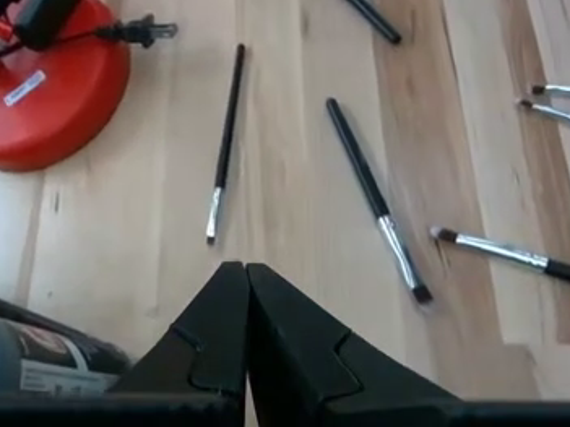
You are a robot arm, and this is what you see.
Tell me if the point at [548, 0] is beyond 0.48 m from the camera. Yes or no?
No.
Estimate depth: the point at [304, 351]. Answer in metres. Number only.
0.070
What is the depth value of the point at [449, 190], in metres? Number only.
0.299
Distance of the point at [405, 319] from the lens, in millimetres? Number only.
280
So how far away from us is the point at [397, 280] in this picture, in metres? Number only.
0.287
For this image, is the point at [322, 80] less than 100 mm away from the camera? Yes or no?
No.
